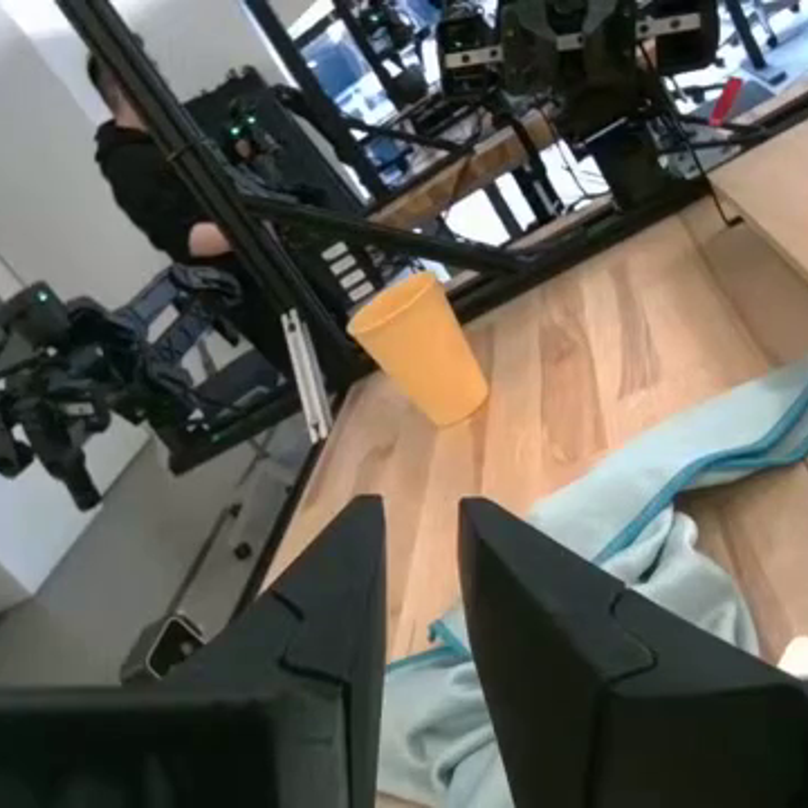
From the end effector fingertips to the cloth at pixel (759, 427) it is 0.295 m.
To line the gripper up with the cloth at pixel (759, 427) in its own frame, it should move 0.175 m right and 0.078 m down.
